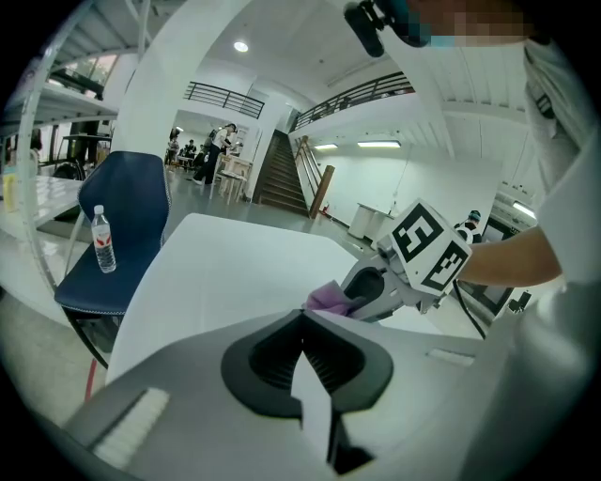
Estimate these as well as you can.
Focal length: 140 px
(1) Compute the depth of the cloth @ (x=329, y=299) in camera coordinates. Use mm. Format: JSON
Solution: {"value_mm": 192}
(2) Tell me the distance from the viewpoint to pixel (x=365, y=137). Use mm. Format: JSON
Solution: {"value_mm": 2842}
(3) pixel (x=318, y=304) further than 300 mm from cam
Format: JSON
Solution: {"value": false}
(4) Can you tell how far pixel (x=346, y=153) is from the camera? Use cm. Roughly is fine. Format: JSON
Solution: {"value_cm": 362}
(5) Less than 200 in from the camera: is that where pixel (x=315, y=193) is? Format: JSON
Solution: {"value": true}
